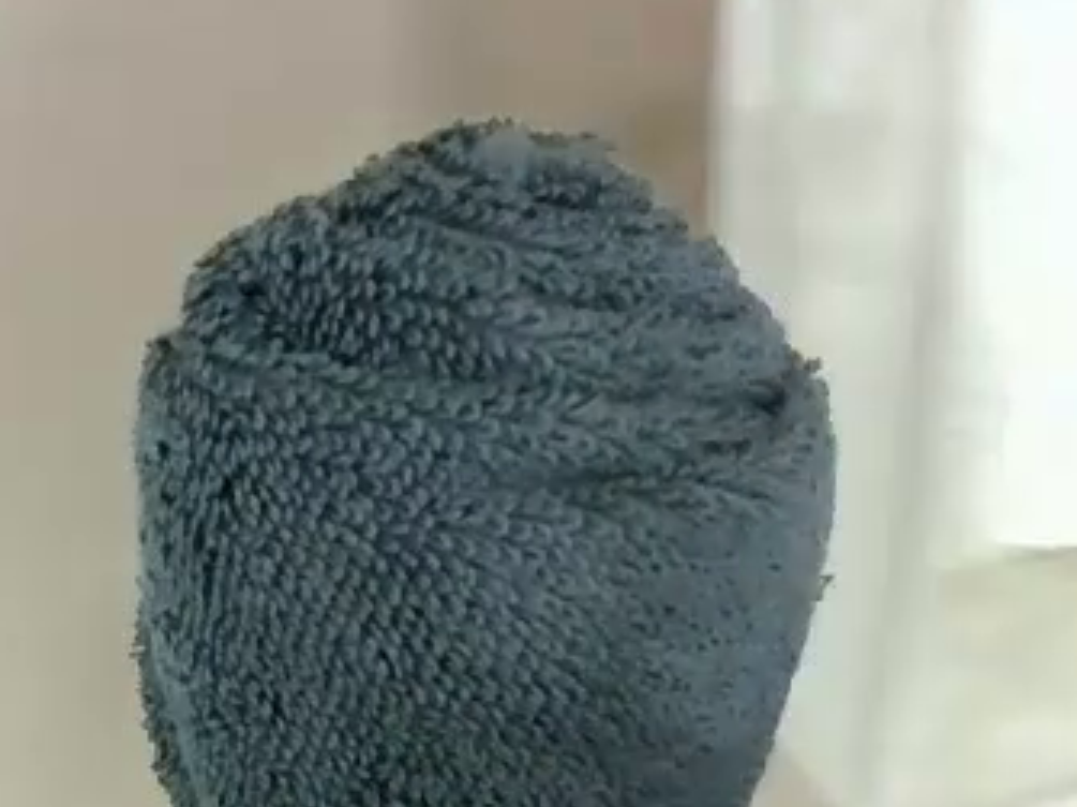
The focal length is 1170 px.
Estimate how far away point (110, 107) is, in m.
0.303
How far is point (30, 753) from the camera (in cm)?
39.6
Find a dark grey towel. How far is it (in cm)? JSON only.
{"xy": [483, 445], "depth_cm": 9.3}
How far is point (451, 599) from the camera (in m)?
0.092
